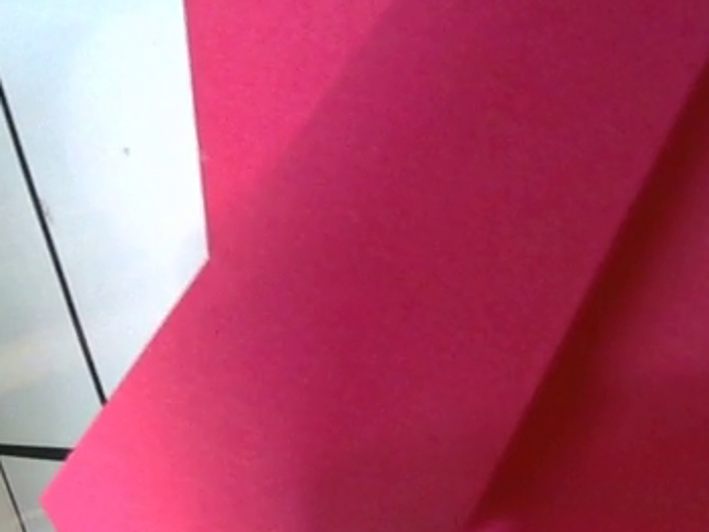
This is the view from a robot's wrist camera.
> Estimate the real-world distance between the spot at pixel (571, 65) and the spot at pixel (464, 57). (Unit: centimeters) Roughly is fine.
1 centimeter.
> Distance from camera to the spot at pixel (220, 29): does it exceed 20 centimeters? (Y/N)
N.
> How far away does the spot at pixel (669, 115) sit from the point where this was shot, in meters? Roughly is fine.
0.07 meters.
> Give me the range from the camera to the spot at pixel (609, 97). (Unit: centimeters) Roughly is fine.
7 centimeters.
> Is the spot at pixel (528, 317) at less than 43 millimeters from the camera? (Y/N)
N.
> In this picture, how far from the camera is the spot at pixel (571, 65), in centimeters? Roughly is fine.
7 centimeters.
